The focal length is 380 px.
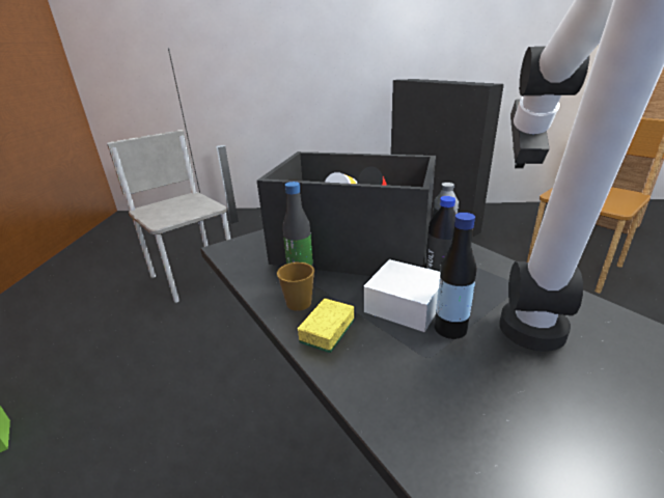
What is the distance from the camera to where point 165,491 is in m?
1.25

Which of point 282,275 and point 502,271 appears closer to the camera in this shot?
point 282,275

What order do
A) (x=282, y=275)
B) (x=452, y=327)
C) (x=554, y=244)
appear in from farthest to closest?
(x=282, y=275) > (x=452, y=327) > (x=554, y=244)

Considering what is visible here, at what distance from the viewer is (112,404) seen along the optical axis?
5.173ft

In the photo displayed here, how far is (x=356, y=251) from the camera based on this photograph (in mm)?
881

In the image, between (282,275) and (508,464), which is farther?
(282,275)

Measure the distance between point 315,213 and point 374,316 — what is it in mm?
266

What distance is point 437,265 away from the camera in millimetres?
833

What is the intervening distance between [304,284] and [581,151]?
19.70 inches

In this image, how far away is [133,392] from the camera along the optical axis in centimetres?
162.5

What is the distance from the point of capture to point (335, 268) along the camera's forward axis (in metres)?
0.92

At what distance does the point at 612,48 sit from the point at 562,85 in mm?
316

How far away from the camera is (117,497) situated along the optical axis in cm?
124.4

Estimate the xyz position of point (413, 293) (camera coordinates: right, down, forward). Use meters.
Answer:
(0.153, 0.083, 0.722)

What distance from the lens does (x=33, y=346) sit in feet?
6.29

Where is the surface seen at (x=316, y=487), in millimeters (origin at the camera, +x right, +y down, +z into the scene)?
(-49, 773, 1245)

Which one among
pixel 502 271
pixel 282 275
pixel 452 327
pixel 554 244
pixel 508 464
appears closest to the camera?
pixel 508 464

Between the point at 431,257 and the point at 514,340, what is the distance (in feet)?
0.78

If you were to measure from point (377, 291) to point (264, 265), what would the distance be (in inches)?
13.74

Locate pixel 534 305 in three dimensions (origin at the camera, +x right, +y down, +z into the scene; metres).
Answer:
(0.338, 0.094, 0.640)

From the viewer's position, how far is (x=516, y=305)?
652 mm

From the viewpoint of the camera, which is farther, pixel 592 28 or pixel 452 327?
pixel 452 327

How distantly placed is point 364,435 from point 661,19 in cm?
58.3
